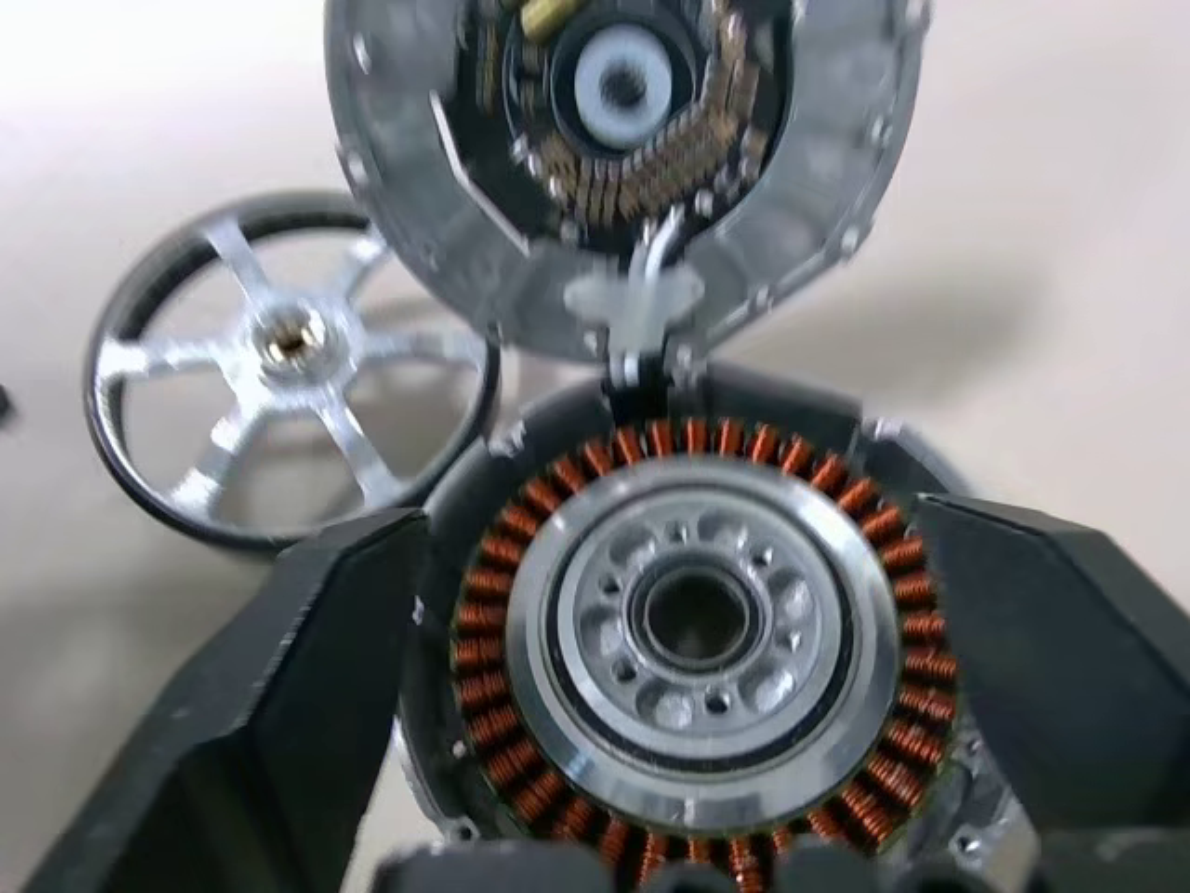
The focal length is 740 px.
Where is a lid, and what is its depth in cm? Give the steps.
Location: (527, 140)
Edge pixels: (350, 180), (889, 180)
Size in the image = 889 - 350 = 539 px
Real size ≈ 8.8 cm
Depth = focal length × real size / size in the image = 740 × 8.8 / 539 = 12.1 cm
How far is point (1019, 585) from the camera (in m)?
0.080
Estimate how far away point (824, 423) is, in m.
0.130
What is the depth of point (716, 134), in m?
0.122
